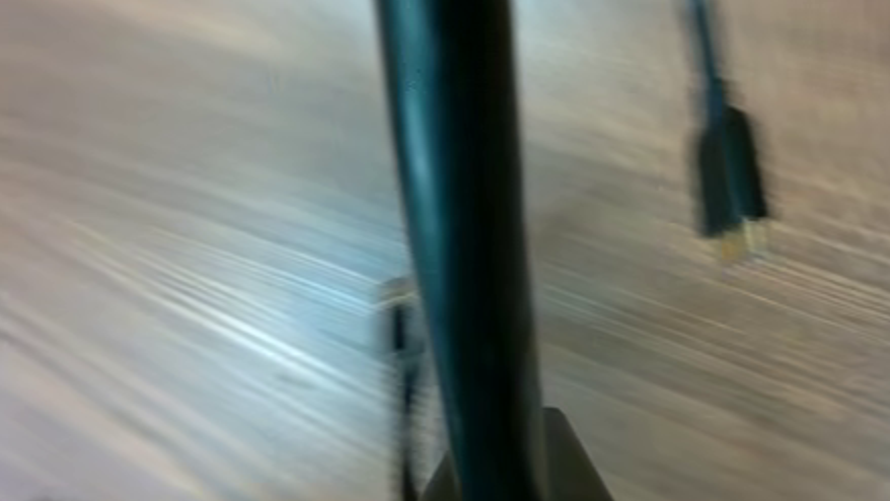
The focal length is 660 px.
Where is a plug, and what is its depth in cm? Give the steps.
Pixel: (732, 207)
Opposite edges: (729, 106), (736, 258)
Size in pixels = √((736 − 729)² + (258 − 106)²) = 152 px
Actual size ≈ 5.3 cm
Distance from the camera = focal length × actual size / size in pixels = 660 × 5.3 / 152 = 23.0 cm
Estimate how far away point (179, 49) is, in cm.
31.5
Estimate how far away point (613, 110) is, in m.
0.238
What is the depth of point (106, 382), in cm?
40.0
